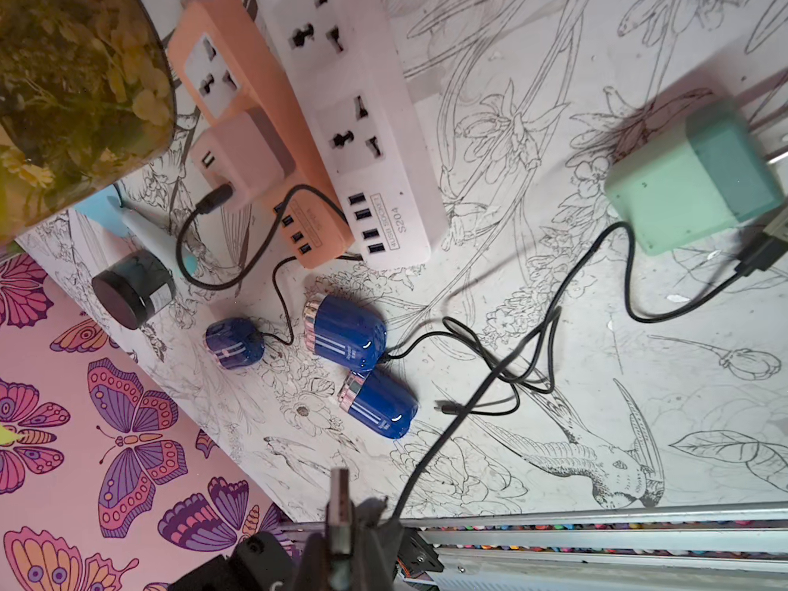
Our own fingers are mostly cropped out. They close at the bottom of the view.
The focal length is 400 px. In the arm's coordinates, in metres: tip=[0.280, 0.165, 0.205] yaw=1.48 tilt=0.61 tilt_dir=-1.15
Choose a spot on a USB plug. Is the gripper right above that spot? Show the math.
USB plug: at (338, 502)
Where the gripper would land: (354, 531)
Error right in the image ~ -0.008 m
Error up in the image ~ -0.005 m (measured in the arm's xy plane; from this camera angle, the point appears above the landing spot)
Image right, in the arm's axes = (cos(yaw), sin(yaw)) = (cos(1.48), sin(1.48)) = (0.091, 0.996)
Image up, in the arm's axes = (-sin(yaw), cos(yaw)) = (-0.996, 0.091)
Move = error right * image right + error up * image up = -0.008 * (0.091, 0.996) + (-0.005) * (-0.996, 0.091) = (0.004, -0.008) m
Target = tip + move = (0.280, 0.165) + (0.004, -0.008) = (0.284, 0.157) m
Length of the move = sqrt(0.004**2 + (-0.008)**2) = 0.009 m
Lined up (within 0.02 m)? 0.009 < 0.02, so yes
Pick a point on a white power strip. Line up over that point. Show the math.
White power strip: at (353, 131)
Where the gripper would land: (354, 531)
Error right in the image ~ -0.096 m
Error up in the image ~ 0.025 m
Image right, in the arm's axes = (cos(yaw), sin(yaw)) = (cos(1.48), sin(1.48)) = (0.091, 0.996)
Image up, in the arm's axes = (-sin(yaw), cos(yaw)) = (-0.996, 0.091)
Move = error right * image right + error up * image up = -0.096 * (0.091, 0.996) + 0.025 * (-0.996, 0.091) = (-0.034, -0.093) m
Target = tip + move = (0.280, 0.165) + (-0.034, -0.093) = (0.246, 0.072) m
Length of the move = sqrt((-0.034)**2 + (-0.093)**2) = 0.099 m
Lined up before the move (within 0.02 m)? 0.099 >= 0.02, so no
